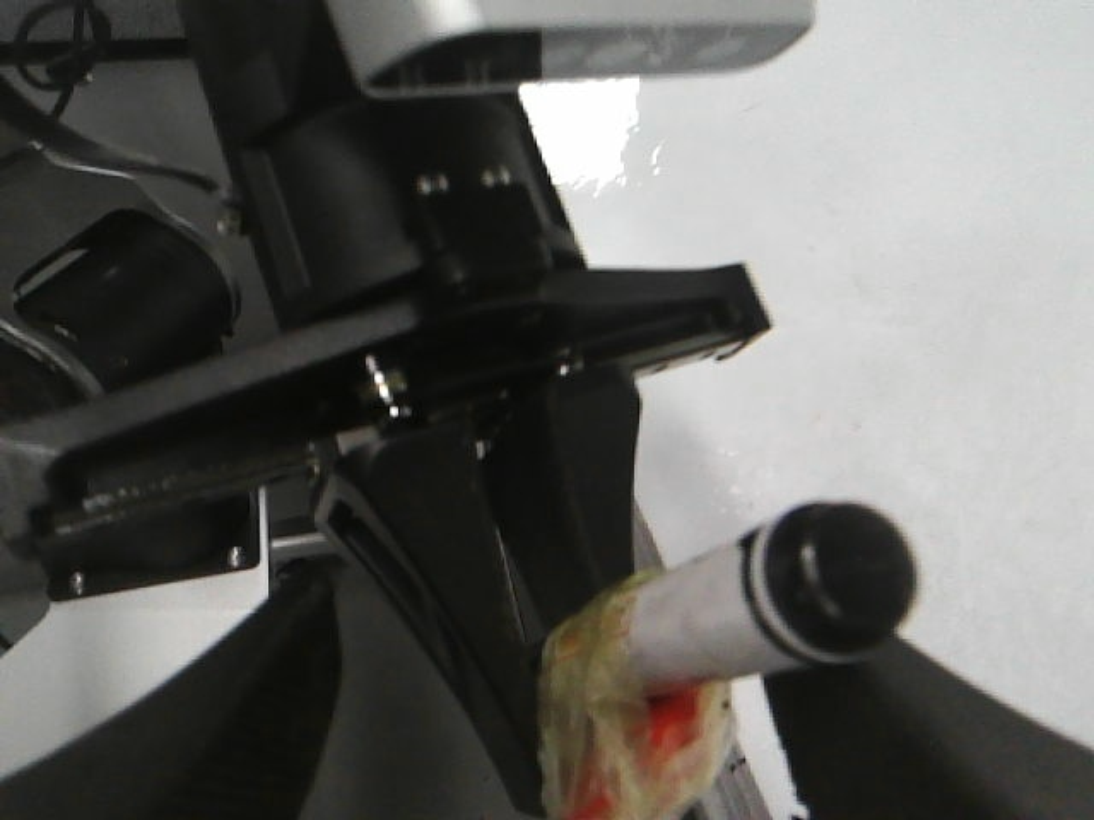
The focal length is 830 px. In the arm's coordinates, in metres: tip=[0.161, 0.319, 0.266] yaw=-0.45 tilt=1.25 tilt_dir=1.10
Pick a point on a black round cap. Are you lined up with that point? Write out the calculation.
Black round cap: at (838, 564)
Going straight down, the gripper lands at: (547, 709)
Gap right in the image ≈ 0.023 m
Gap up in the image ≈ -0.021 m, ignoring height (the point only appears above the landing spot because of the viewpoint)
Image right, in the arm's axes = (cos(yaw), sin(yaw)) = (cos(-0.45), sin(-0.45)) = (0.900, -0.435)
Image up, in the arm's axes = (-sin(yaw), cos(yaw)) = (0.435, 0.900)
Move = gap right × image right + gap up × image up = 0.023 × (0.900, -0.435) + (-0.021) × (0.435, 0.900) = (0.012, -0.029) m
Goal = tip + move = (0.161, 0.319) + (0.012, -0.029) = (0.173, 0.290) m
Distance to move = √(0.012² + (-0.029)²) = 0.031 m
Lined up (within 0.02 m)? 0.031 ≥ 0.02, so no
